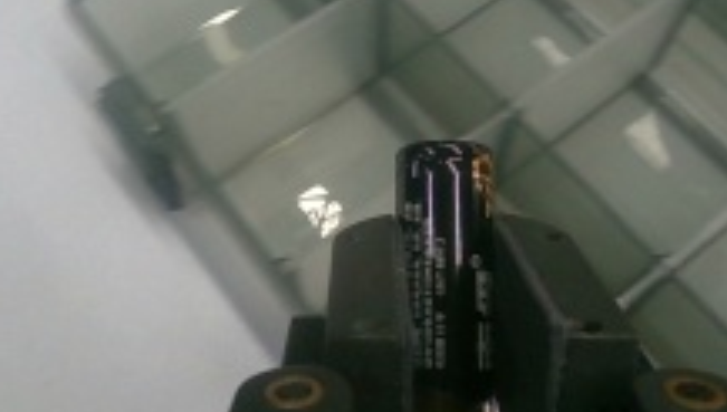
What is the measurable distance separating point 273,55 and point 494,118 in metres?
0.06

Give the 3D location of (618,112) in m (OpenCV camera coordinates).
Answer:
(0.074, -0.027, 0.211)

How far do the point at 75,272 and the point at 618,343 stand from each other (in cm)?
16.2

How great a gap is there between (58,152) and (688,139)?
181 mm

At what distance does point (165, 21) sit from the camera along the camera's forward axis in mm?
213

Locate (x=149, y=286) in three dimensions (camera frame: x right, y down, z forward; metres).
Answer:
(-0.057, 0.022, 0.195)

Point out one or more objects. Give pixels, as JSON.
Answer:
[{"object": "open clear compartment box", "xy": [604, 61]}]

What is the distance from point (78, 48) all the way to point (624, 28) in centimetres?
15.9

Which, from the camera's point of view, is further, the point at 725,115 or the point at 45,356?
the point at 725,115

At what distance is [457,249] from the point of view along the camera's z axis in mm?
92

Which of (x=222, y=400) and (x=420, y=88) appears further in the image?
(x=420, y=88)

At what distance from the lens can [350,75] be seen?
0.679 feet

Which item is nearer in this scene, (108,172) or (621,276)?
(621,276)

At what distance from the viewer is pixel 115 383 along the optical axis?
184 millimetres

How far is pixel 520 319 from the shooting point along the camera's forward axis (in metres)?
0.08

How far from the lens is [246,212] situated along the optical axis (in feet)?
0.66

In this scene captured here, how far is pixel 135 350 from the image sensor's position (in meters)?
0.19

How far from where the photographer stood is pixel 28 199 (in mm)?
207
